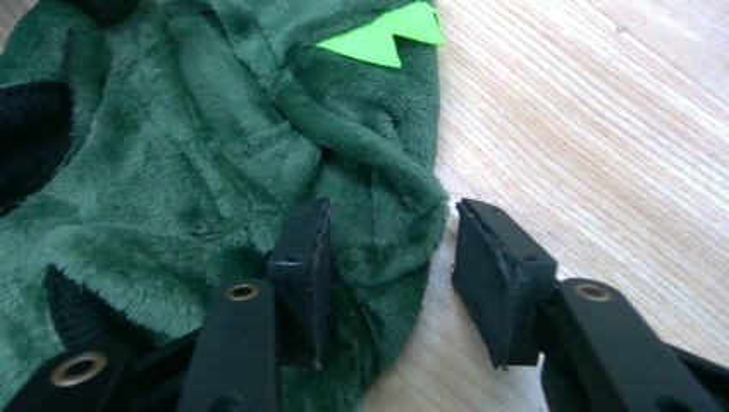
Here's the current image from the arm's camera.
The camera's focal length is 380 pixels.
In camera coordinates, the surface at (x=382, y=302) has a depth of 9 cm.
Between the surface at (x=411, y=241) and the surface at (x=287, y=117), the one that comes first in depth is the surface at (x=411, y=241).
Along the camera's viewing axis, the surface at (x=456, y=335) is 11 cm out.
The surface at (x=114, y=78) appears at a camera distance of 12 cm.
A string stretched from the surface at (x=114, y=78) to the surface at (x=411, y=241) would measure 11 cm.
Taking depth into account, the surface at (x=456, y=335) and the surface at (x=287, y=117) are 8 cm apart.
